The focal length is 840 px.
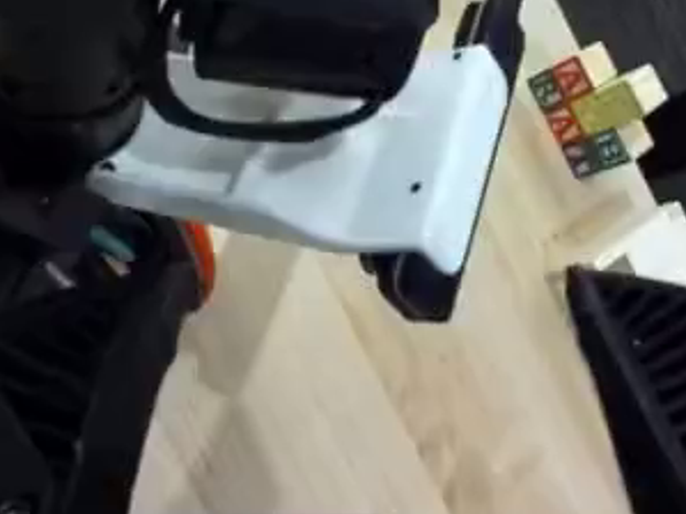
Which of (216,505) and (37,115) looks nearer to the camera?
(37,115)

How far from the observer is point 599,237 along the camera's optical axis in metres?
0.648

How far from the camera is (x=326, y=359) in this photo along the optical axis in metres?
0.534

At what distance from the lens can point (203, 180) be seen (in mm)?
289

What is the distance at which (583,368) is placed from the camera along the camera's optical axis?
0.636 metres

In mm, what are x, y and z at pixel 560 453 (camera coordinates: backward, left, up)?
(-611, -158, -142)

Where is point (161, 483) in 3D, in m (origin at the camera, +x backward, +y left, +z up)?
(-0.474, 0.100, -0.124)

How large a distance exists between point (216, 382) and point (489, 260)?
0.732 ft

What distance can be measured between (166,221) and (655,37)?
6.619 feet

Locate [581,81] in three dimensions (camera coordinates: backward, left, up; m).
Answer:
(-0.614, -0.178, 0.131)

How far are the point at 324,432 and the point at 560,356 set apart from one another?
20.3cm

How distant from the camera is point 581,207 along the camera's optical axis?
0.662 m

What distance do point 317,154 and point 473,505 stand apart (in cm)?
36.1

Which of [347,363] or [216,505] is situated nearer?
[216,505]

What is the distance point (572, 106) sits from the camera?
63.2 cm

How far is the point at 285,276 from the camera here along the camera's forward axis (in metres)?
0.529

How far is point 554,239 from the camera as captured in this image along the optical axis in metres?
0.644

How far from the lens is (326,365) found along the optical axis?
533 millimetres

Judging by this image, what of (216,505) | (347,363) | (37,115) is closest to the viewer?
(37,115)

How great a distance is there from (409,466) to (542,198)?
23.2cm

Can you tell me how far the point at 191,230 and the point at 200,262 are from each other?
0.063 ft

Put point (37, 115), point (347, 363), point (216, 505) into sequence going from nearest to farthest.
1. point (37, 115)
2. point (216, 505)
3. point (347, 363)
